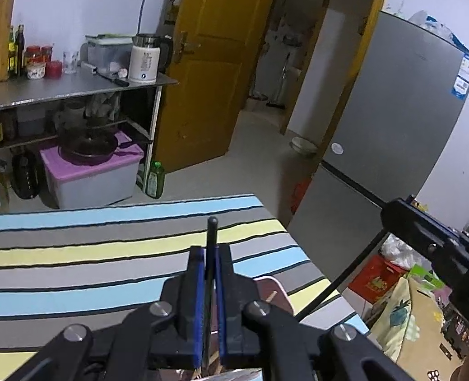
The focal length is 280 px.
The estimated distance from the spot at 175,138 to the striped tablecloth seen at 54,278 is 1.50 m.
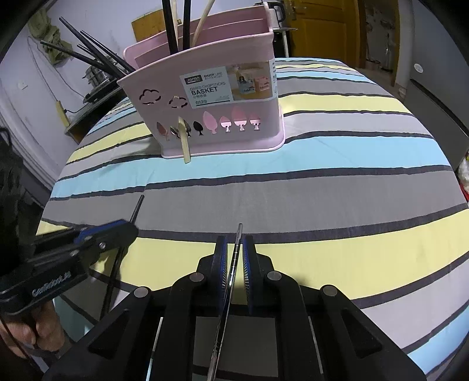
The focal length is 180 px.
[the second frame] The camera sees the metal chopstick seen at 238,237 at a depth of 0.12 m.
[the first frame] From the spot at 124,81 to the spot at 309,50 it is 2.33 m.
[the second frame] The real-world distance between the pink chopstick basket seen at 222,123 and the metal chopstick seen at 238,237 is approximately 0.10 m.
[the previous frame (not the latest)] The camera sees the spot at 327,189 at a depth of 1.31 m.
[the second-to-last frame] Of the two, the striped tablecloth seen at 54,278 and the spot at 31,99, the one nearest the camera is the striped tablecloth seen at 54,278.
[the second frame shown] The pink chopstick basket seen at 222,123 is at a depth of 0.16 m.
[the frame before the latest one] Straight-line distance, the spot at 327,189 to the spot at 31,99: 1.37 m.
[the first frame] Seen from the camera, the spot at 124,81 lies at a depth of 1.19 m.
